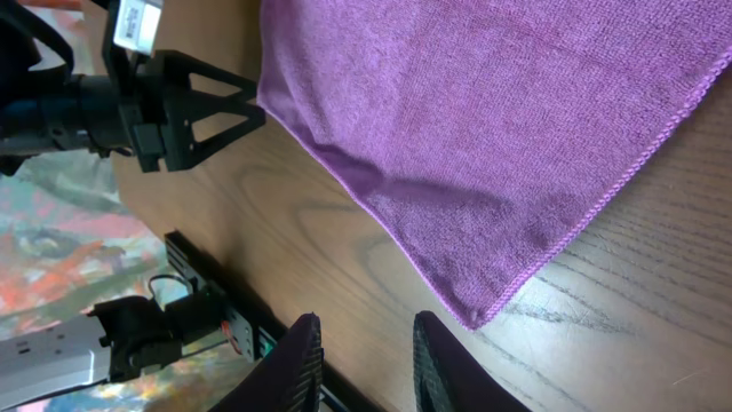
In this picture, how far from the camera is the spot at 578,258?
A) 0.202m
B) 0.354m
A
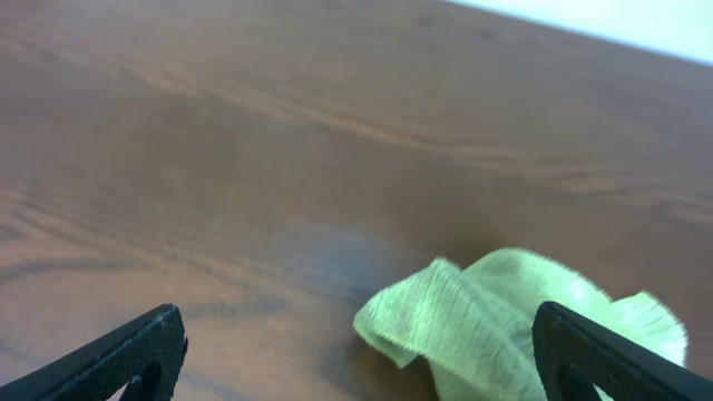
In this picture, how far from the camera is the spot at 38,286?
A) 0.238m
B) 0.411m
A
